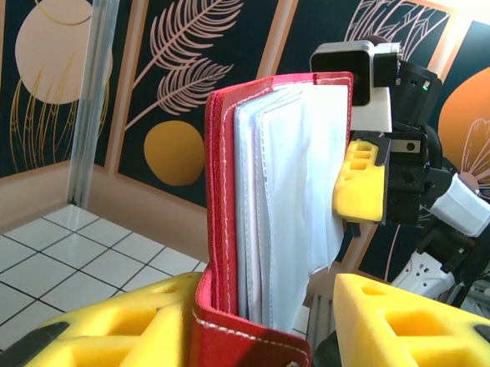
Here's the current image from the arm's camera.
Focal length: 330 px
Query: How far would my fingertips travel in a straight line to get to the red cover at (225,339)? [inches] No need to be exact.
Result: 1 inch
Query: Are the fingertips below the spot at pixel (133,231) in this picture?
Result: yes
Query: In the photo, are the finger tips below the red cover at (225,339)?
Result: no
